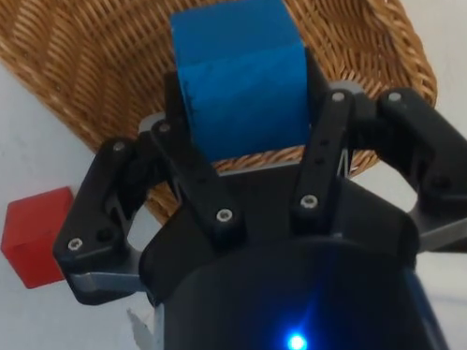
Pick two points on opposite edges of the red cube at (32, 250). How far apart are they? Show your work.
Physical size ~ 7.2 cm
Edge pixels: (28, 287), (40, 194)
Apparent size = sqrt((40 - 28)**2 + (287 - 194)**2) = 94 px
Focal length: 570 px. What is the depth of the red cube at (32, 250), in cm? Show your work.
Distance from the camera = focal length * physical size / apparent size = 570 * 7.2 / 94 = 43.7 cm
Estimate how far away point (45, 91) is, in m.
0.31
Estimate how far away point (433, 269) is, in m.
0.56
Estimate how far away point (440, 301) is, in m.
0.59
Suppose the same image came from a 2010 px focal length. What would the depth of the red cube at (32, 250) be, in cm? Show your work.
Distance from the camera = focal length * physical size / apparent size = 2010 * 7.2 / 94 = 154.0 cm
